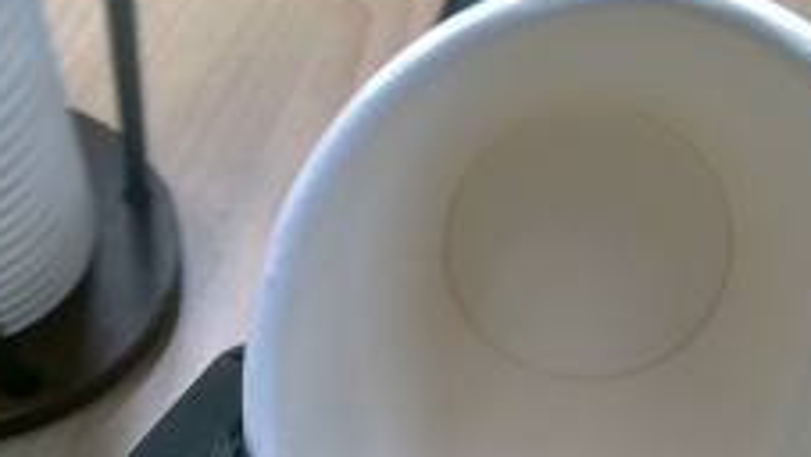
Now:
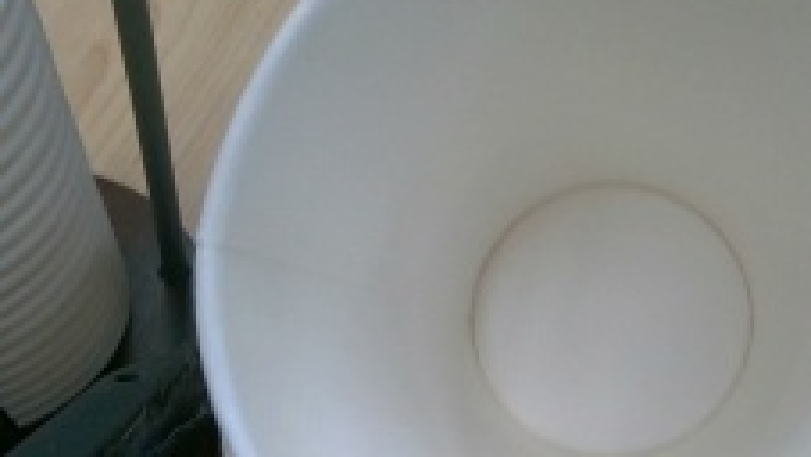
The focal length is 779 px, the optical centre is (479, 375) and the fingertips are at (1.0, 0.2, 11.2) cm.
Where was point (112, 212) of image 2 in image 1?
[81, 134]
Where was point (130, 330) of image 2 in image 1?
[99, 246]
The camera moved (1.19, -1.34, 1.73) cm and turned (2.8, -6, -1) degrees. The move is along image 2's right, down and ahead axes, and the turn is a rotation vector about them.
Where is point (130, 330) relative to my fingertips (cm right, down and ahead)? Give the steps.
In image 1: (99, 246)
Lens distortion: small
With the camera's turn undone = (99, 246) rotated by (-2.8, 6, 1) degrees = (199, 284)
Shift in x = 199 − 130 = 69 px
Pixels from centre = 199 − 479 = -280 px
Depth = (focal length × move right − pixels from centre × move ahead) ÷ shift = (779 × 1.19 − (-280) × 1.73) ÷ 69 = (927.01 − (-484.4)) ÷ 69 = 1411.41 ÷ 69 = 20.5 cm
Right of the camera = (x − centre x) × depth ÷ focal length = (130 − 479) × 20.5 ÷ 779 = -9.2 cm
Down from the camera = (y − centre y) × depth ÷ focal length = (330 − 375) × 20.5 ÷ 779 = -1.2 cm
From the fingertips = (right, down, depth) − fingertips = (-9.2, -1.2, 20.5) − (1.0, 0.2, 11.2) = (-10.2, -1.4, 9.3) cm
Would closing now pinch that exact spot? no
